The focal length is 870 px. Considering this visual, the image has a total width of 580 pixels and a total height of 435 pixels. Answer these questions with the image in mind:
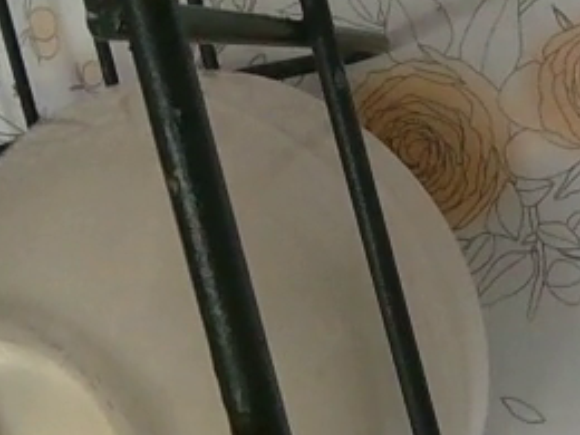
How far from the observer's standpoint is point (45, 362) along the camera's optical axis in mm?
128

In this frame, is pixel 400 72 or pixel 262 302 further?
pixel 400 72

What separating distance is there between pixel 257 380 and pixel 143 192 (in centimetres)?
6.2

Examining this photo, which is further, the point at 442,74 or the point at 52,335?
the point at 442,74

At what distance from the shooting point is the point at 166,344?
12.6 centimetres

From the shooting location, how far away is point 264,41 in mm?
119

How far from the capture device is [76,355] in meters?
0.127

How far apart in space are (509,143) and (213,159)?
0.116m

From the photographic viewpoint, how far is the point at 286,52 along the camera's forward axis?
200 mm

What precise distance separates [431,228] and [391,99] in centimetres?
4.6

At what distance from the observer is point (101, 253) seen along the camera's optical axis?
0.433ft

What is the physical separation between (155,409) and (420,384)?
0.129 feet

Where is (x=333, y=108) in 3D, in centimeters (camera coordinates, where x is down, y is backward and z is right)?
(-1.6, -12.6, 0.6)

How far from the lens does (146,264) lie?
12.9 cm

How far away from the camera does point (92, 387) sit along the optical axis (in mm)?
125

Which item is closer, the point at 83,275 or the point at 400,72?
the point at 83,275

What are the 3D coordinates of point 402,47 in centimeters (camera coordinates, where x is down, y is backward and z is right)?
(-3.7, -18.7, 2.4)

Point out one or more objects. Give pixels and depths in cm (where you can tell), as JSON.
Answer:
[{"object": "bowl", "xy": [45, 273], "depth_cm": 13.4}, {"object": "upright rack wire", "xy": [184, 172]}]
